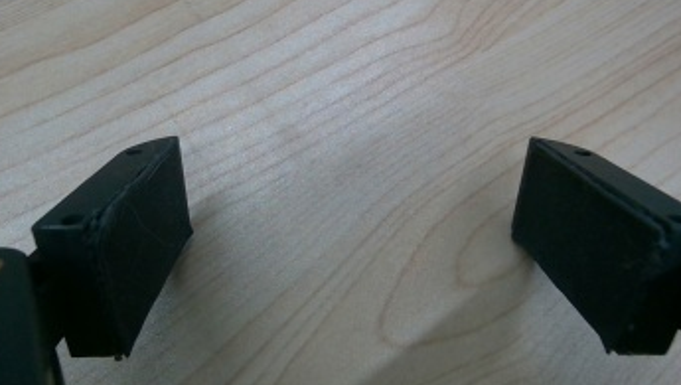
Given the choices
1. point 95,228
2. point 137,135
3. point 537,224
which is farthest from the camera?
point 137,135

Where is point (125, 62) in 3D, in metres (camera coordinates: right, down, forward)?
(-0.061, -0.037, 0.118)

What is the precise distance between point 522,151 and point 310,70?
0.061m

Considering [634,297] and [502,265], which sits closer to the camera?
[634,297]

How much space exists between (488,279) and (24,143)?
0.121 metres

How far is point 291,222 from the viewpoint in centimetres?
10.4

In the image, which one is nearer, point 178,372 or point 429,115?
point 178,372

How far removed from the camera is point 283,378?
92 millimetres

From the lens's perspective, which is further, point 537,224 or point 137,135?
point 137,135

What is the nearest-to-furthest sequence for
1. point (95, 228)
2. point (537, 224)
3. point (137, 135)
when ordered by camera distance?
point (95, 228), point (537, 224), point (137, 135)

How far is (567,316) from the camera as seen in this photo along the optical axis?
0.099 m

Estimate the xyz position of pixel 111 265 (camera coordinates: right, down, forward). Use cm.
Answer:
(-3.5, 1.1, 6.4)

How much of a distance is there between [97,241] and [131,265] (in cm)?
1.0

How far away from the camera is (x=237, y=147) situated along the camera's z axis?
110 millimetres

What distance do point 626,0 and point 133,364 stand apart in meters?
0.172

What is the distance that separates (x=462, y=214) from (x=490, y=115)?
3.0 cm

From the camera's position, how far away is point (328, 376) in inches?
3.63

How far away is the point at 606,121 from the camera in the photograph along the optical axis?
0.119 m

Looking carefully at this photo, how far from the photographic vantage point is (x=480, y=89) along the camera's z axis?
120mm

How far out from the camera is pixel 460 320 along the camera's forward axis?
0.097m

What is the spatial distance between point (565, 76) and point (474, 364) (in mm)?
84

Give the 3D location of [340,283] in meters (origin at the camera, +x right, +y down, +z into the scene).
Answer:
(0.000, 0.021, 0.099)

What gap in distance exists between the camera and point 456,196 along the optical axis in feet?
0.355
